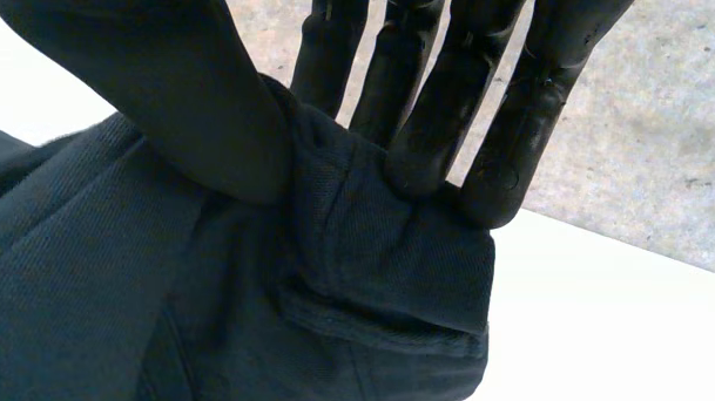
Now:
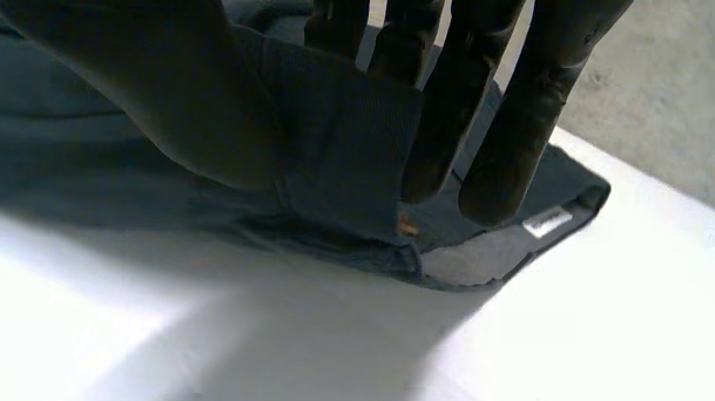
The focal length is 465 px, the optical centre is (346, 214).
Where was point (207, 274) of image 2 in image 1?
out of view
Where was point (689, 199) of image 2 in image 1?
[637, 250]
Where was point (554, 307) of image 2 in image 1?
out of view
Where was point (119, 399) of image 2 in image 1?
out of view
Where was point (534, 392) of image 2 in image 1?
out of view
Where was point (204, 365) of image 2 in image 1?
out of view
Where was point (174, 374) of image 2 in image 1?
out of view
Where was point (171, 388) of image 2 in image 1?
out of view
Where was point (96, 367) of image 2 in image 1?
out of view
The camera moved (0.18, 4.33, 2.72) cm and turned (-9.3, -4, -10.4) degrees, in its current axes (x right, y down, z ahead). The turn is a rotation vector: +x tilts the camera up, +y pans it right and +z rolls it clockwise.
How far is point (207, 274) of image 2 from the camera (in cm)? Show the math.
Match in image 1: out of view, so can't triangulate
Depth: about 19.1 cm
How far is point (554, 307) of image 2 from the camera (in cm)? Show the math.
Match in image 1: out of view, so can't triangulate
Depth: about 26.5 cm
